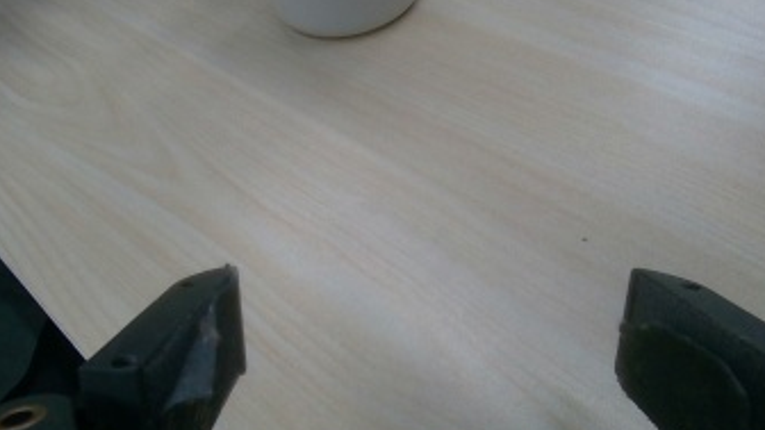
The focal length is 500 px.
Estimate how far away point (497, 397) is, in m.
0.13
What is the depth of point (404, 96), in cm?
19.2
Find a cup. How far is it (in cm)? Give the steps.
Position in the image: (328, 12)
Edges: (276, 11), (406, 11)
Apparent span = 406 - 276 = 130 px
Real span ≈ 5.7 cm
Depth = focal length * real span / apparent span = 500 * 5.7 / 130 = 21.9 cm
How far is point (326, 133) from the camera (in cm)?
18.8
